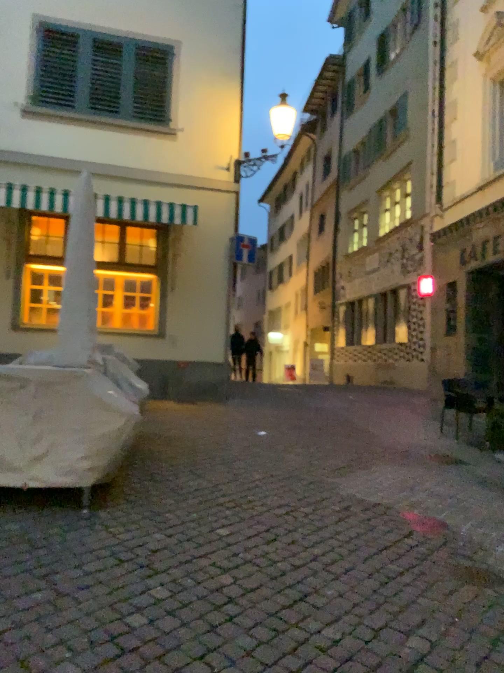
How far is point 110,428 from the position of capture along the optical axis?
386cm

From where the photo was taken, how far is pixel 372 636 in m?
2.55

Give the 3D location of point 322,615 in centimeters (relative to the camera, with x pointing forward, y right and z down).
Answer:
(269, 34, 136)

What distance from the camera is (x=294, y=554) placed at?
3344 millimetres

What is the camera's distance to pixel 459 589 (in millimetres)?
3098

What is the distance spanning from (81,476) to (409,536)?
2263 mm

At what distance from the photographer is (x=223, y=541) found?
11.3ft

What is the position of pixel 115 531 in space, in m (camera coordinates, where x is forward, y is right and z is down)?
(3.49, -0.84, 1.25)

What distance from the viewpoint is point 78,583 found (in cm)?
278

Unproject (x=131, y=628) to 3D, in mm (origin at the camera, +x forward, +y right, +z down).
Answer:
(2439, -518, 1293)

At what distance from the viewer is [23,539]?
3.24m

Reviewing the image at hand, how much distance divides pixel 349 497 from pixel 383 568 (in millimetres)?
1331

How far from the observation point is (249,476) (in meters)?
4.98

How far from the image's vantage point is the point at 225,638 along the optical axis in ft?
7.94
